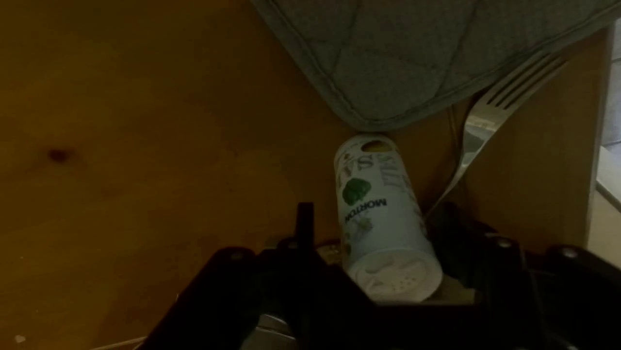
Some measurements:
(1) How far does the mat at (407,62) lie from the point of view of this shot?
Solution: It's 18.5 cm away.
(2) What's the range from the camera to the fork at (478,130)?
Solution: I'd say 21.2 cm.
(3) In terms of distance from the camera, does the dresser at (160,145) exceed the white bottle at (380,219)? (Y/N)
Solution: Y
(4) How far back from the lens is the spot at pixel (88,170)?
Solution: It's about 22.6 cm away.
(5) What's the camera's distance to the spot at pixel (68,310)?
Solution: It's 31.5 cm away.
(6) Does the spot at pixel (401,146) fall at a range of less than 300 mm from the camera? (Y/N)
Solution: Y
